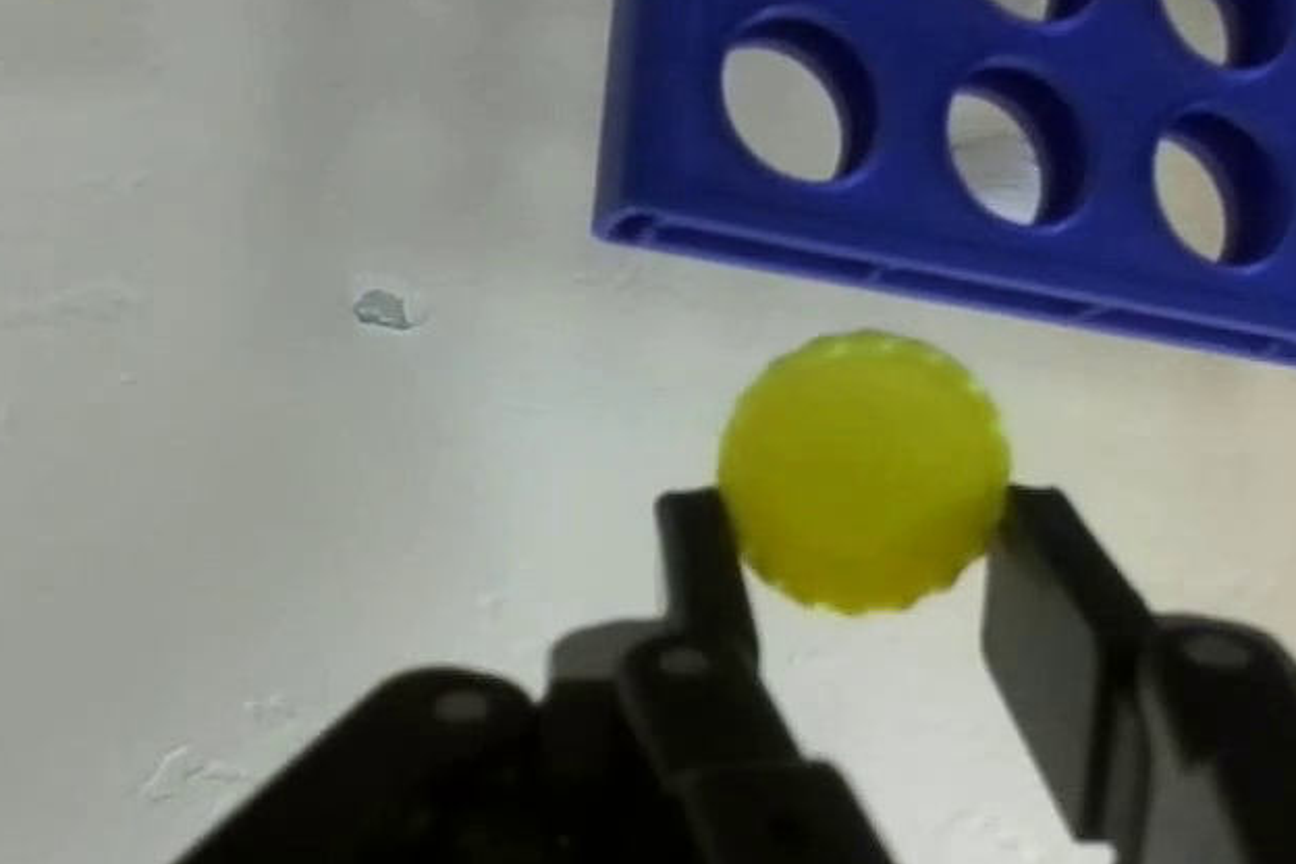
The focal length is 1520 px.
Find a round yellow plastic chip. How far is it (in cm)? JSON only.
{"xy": [867, 451], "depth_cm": 16.3}
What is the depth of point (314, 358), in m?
0.35
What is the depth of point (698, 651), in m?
0.13
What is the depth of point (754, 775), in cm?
10.2
